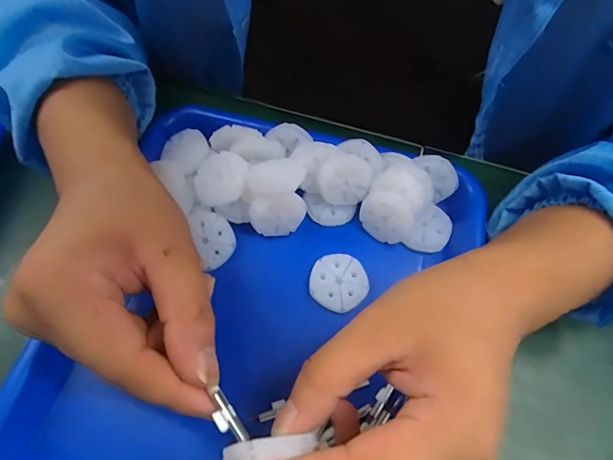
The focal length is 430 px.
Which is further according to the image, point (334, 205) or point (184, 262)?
point (334, 205)

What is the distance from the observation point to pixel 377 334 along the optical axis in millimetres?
178

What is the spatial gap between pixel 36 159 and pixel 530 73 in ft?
1.080

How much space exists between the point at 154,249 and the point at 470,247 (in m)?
0.208

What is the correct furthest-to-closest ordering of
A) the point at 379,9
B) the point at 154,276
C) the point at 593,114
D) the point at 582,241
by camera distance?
the point at 379,9, the point at 593,114, the point at 582,241, the point at 154,276

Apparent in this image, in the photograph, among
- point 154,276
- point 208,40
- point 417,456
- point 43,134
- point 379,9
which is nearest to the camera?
point 417,456

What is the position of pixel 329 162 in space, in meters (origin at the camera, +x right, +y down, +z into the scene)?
(0.016, -0.046, 0.289)

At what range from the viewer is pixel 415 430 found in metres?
0.151

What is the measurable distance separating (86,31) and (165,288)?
204 mm

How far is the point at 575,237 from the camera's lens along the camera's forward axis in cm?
22.5

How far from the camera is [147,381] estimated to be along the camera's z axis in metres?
0.169

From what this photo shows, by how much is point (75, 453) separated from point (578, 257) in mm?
294

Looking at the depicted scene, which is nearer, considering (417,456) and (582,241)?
(417,456)

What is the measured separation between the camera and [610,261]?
0.741 ft

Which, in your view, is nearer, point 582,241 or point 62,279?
point 62,279

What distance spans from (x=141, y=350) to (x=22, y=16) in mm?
236

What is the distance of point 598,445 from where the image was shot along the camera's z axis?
25.9cm

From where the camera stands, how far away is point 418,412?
15.6cm

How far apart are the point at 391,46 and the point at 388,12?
0.094 feet

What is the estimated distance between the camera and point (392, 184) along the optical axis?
28.8cm

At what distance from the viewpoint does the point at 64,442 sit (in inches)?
9.47

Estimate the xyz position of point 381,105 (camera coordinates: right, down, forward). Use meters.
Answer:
(0.072, -0.119, 0.407)

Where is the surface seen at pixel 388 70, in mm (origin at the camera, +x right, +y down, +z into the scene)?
(77, -150, 403)
